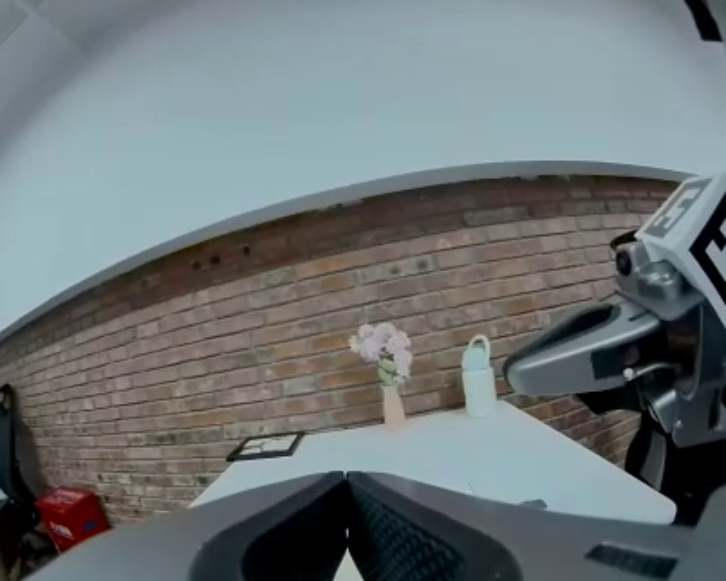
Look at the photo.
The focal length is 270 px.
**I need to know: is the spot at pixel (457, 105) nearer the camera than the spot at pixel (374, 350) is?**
nope

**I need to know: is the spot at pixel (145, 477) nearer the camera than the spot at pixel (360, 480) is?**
nope

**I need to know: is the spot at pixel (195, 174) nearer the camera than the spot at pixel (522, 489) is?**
nope

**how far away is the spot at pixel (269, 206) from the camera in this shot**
75.2 centimetres

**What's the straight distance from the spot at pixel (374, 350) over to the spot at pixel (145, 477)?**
113.0 centimetres

